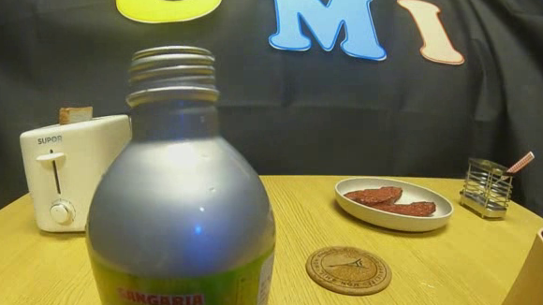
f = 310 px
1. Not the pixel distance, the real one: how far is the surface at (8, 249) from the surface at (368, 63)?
35.9 inches
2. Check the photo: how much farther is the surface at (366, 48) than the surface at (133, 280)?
28.7 inches
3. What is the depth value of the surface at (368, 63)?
31.5 inches
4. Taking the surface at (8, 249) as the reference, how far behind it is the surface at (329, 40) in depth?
19.9 inches
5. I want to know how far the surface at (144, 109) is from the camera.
3.4 inches
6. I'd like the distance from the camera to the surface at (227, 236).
3.1 inches
